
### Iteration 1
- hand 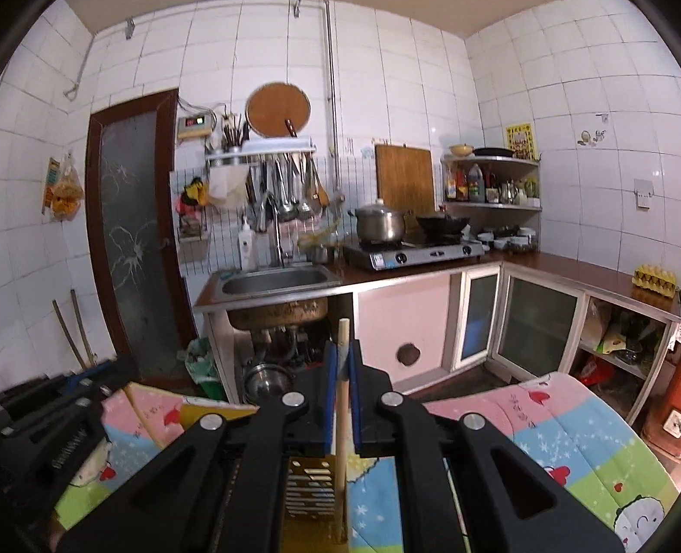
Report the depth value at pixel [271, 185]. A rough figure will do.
It's roughly 4 feet from the lens.

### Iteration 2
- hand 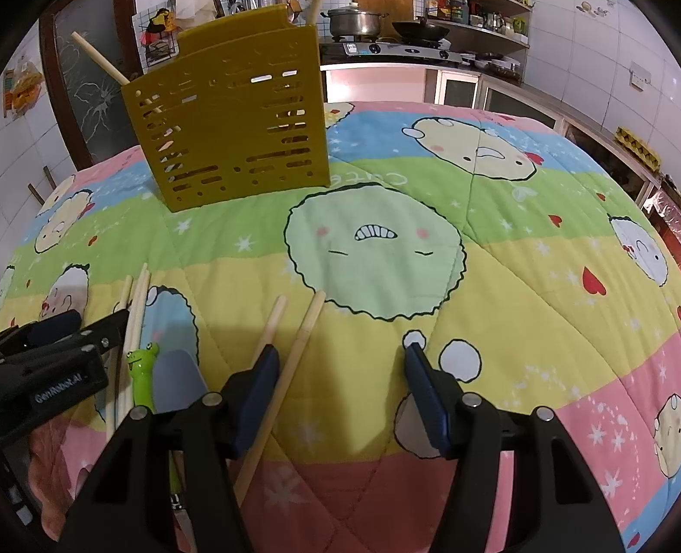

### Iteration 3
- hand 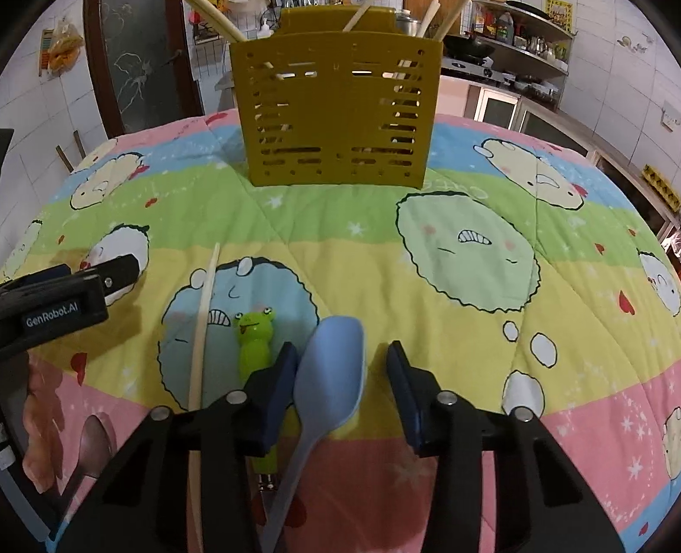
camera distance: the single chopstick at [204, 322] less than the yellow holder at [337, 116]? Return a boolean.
true

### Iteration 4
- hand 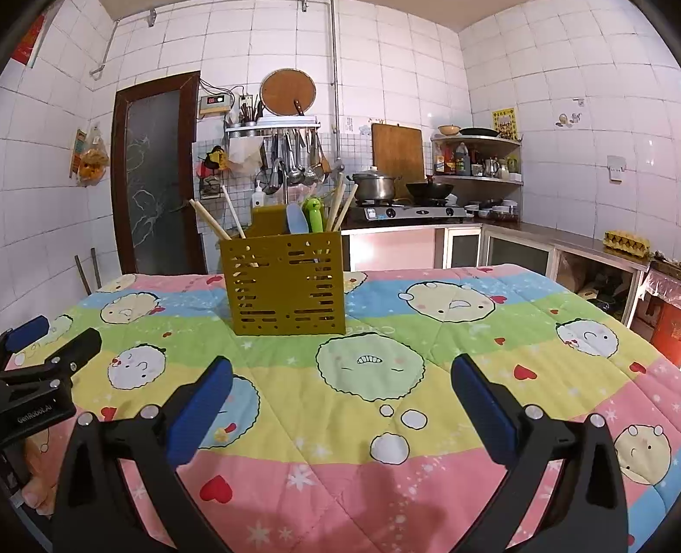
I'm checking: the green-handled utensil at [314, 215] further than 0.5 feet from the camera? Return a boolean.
true
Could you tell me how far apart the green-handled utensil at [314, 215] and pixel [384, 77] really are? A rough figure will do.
roughly 6 feet
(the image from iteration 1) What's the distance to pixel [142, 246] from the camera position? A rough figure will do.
Estimated at 4 feet.
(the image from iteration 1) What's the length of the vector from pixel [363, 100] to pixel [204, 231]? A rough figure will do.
About 4 feet apart.
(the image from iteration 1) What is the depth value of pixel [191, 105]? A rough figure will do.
It's roughly 4 feet from the lens.
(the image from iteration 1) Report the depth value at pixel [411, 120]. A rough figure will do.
Around 5 feet.
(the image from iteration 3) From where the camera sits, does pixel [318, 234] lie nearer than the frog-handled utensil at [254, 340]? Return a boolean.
false
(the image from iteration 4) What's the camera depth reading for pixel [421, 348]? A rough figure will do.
1 foot, roughly.
